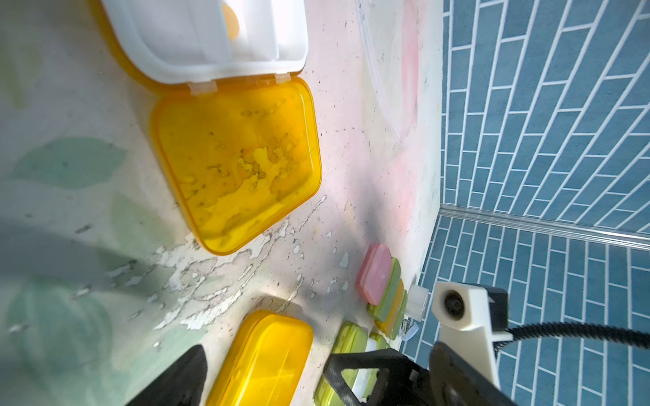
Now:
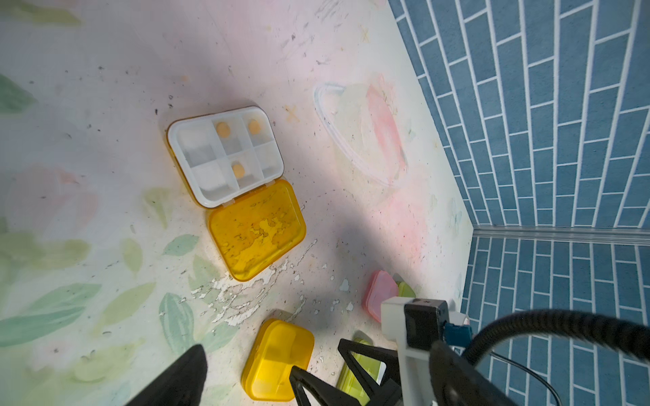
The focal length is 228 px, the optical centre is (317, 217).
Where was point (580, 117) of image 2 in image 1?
[582, 105]
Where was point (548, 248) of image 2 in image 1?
[499, 233]
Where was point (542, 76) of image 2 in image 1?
[570, 48]
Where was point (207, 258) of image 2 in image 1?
[146, 203]
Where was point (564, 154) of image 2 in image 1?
[549, 144]
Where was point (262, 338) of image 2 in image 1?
[246, 343]
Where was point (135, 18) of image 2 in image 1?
out of view
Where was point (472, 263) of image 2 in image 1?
[433, 240]
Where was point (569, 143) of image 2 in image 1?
[559, 132]
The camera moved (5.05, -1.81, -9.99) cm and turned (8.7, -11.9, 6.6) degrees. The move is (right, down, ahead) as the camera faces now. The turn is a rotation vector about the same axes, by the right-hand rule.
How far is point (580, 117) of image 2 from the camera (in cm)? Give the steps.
Match in image 1: (582, 105)
Lens distortion: small, but non-square pixels can throw off triangulation
Depth by eye ≈ 47.5 cm
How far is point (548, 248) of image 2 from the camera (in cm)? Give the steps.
Match in image 1: (499, 233)
Lens distortion: small
Corrected for the turn = (499, 233) rotated by (-8.7, 11.9, -6.6) degrees = (601, 247)
Parallax in x = 601 - 548 = 53 px
Pixels from centre = 601 - 317 = 284 px
Depth = (focal length · move right - pixels from centre · move ahead) / parallax = (228 · 5.05 - 284 · (-9.99)) / 53 = (1151.4 - (-2837.16)) / 53 = 3988.56 / 53 = 75.3 cm
